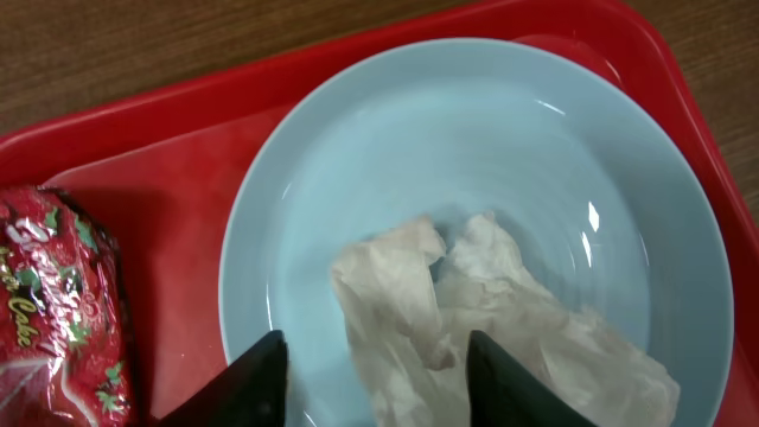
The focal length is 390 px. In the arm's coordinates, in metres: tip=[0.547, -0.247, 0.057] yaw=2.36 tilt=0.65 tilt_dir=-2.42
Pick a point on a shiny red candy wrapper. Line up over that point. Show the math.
Shiny red candy wrapper: pixel (53, 310)
Going straight down, the gripper lands at: (372, 337)
Error right in the picture ≈ -0.107 m
Error up in the picture ≈ 0.007 m
Picture right, in the arm's axes = (cos(yaw), sin(yaw)) = (cos(2.36), sin(2.36)) = (-0.710, 0.704)
Picture up, in the arm's axes = (-sin(yaw), cos(yaw)) = (-0.704, -0.710)
Move = error right × picture right + error up × picture up = -0.107 × (-0.710, 0.704) + 0.007 × (-0.704, -0.710) = (0.071, -0.080) m
New position = tip + move = (0.547, -0.247) + (0.071, -0.080) = (0.618, -0.327) m
Distance to move = √(0.071² + (-0.080)²) = 0.107 m
Lined up before moving (within 0.02 m)? 0.107 ≥ 0.02, so no
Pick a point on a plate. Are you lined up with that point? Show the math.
Plate: pixel (569, 178)
Going straight down, the gripper lands at: (372, 337)
Error right in the picture ≈ 0.084 m
Error up in the picture ≈ 0.061 m
Picture right, in the arm's axes = (cos(yaw), sin(yaw)) = (cos(2.36), sin(2.36)) = (-0.710, 0.704)
Picture up, in the arm's axes = (-sin(yaw), cos(yaw)) = (-0.704, -0.710)
Move = error right × picture right + error up × picture up = 0.084 × (-0.710, 0.704) + 0.061 × (-0.704, -0.710) = (-0.103, 0.016) m
New position = tip + move = (0.547, -0.247) + (-0.103, 0.016) = (0.444, -0.231) m
Distance to move = √((-0.103)² + 0.016²) = 0.104 m
Lined up (within 0.02 m)? 0.104 ≥ 0.02, so no
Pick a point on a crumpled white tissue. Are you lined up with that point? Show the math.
Crumpled white tissue: pixel (476, 314)
Going straight down, the gripper lands at: (372, 337)
Error right in the picture ≈ 0.034 m
Error up in the picture ≈ 0.007 m
Picture right, in the arm's axes = (cos(yaw), sin(yaw)) = (cos(2.36), sin(2.36)) = (-0.710, 0.704)
Picture up, in the arm's axes = (-sin(yaw), cos(yaw)) = (-0.704, -0.710)
Move = error right × picture right + error up × picture up = 0.034 × (-0.710, 0.704) + 0.007 × (-0.704, -0.710) = (-0.029, 0.019) m
New position = tip + move = (0.547, -0.247) + (-0.029, 0.019) = (0.518, -0.228) m
Distance to move = √((-0.029)² + 0.019²) = 0.035 m
Lined up (within 0.02 m)? 0.035 ≥ 0.02, so no
